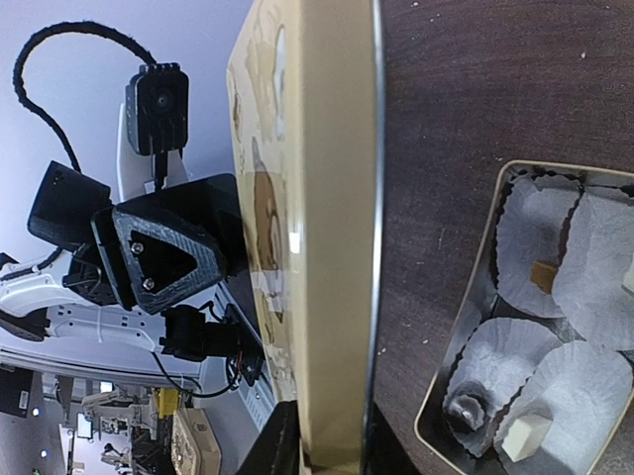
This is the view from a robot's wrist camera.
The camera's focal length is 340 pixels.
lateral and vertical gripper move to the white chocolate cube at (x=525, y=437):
12.1 centimeters right / 8.5 centimeters down.
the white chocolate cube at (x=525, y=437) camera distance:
15.1 centimeters.
